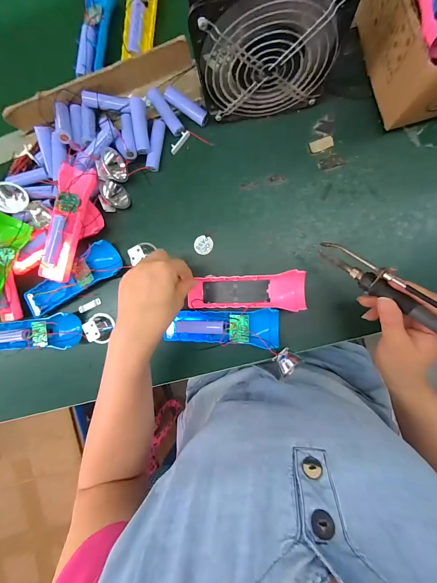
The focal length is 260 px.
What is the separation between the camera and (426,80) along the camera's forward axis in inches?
9.76

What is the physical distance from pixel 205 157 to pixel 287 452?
0.367 m

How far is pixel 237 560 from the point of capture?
6.30 inches

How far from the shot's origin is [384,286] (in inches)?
10.11

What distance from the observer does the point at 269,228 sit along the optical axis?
35.2 cm

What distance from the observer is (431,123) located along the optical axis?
1.069ft

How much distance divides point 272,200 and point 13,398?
0.780 metres

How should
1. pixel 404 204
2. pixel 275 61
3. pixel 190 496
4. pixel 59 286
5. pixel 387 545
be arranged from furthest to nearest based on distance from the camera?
pixel 59 286 > pixel 404 204 > pixel 275 61 > pixel 190 496 > pixel 387 545

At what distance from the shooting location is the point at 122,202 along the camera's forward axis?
37.5cm

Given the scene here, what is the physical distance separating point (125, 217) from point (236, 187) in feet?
0.561

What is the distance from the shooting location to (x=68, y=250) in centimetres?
34.4

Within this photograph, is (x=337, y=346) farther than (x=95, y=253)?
Yes

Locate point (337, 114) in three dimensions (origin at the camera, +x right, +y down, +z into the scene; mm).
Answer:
(157, -233, 337)

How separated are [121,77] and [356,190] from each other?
346 mm

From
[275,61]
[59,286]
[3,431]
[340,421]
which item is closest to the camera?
[340,421]

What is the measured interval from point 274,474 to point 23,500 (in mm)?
782

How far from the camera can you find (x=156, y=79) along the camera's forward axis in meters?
0.363

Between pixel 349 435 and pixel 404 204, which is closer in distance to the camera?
pixel 349 435

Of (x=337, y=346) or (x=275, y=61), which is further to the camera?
(x=337, y=346)

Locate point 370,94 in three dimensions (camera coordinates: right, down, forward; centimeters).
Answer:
(19.7, -25.5, 33.2)

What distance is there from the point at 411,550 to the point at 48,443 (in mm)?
784

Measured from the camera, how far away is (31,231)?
36.2 centimetres

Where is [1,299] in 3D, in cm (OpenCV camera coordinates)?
(-31.9, 1.1, 37.6)
